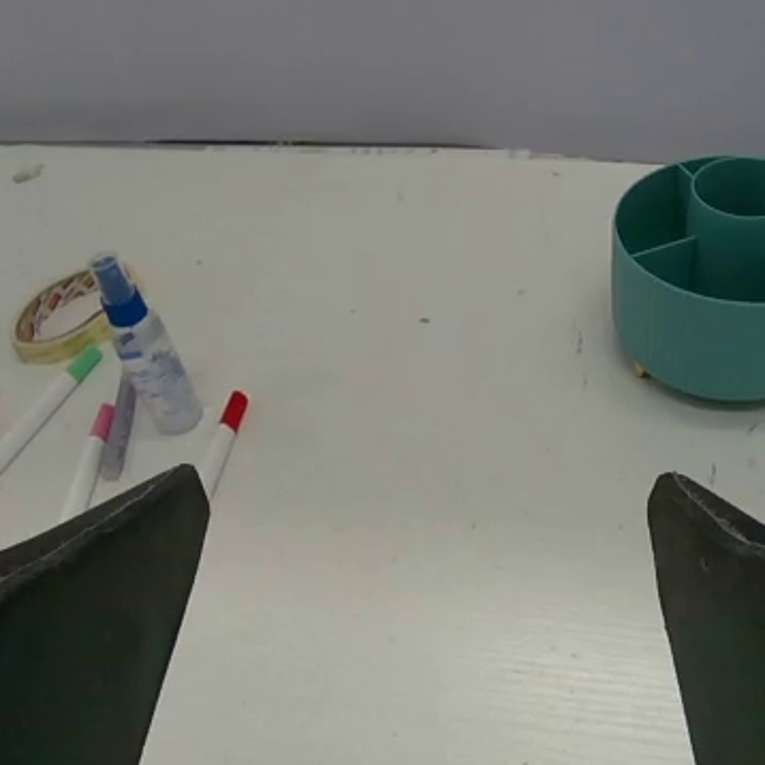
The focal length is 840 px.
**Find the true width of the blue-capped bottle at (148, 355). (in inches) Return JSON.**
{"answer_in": 1.2}

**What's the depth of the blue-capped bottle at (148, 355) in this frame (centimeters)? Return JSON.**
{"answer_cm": 49.8}

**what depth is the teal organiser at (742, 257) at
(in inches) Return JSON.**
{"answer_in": 18.5}

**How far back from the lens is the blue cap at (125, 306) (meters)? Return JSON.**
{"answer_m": 0.476}

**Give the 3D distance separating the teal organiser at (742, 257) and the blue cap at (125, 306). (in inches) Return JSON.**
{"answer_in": 13.8}

